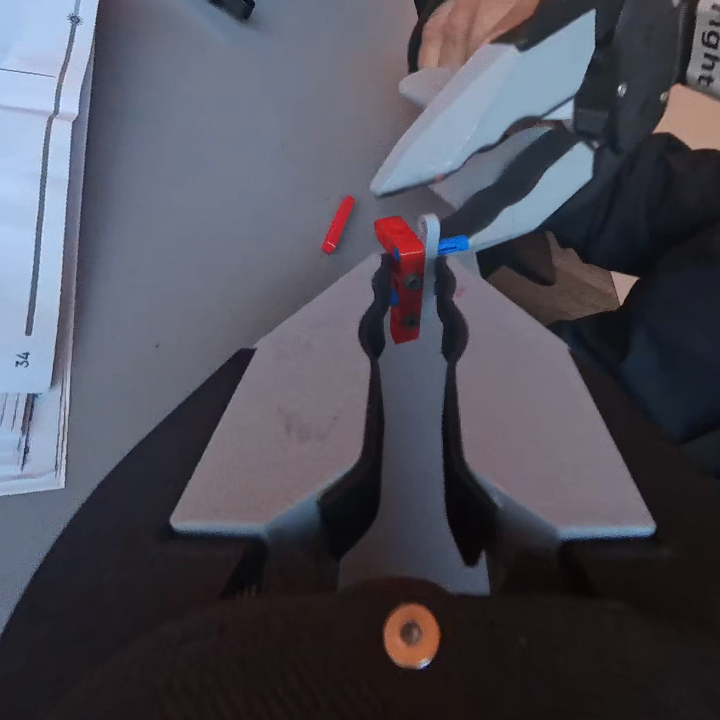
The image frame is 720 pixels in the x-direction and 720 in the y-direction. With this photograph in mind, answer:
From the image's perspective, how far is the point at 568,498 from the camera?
0.067 m

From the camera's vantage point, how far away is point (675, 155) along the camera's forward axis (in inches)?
13.19

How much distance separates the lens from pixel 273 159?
0.212 m

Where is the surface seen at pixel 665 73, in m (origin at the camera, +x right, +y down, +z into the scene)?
(0.132, -0.125, 0.178)

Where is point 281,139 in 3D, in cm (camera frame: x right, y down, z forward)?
(-3.6, -10.7, 22.1)

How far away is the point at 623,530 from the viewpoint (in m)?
0.063

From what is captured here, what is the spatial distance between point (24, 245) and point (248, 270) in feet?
0.220

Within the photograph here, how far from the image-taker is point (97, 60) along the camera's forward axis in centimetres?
18.0

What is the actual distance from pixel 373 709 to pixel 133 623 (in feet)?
0.097

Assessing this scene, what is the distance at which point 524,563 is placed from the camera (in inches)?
2.40

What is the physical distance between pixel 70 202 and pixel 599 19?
0.610ft

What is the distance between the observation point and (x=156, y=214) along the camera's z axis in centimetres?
16.9

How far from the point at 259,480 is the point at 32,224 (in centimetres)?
10.8

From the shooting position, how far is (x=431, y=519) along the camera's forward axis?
18.4cm

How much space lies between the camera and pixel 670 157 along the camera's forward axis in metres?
0.335

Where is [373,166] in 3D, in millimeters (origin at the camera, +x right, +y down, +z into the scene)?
(9, -111, 256)

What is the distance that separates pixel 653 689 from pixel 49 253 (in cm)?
15.4

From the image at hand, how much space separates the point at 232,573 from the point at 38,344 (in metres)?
0.097
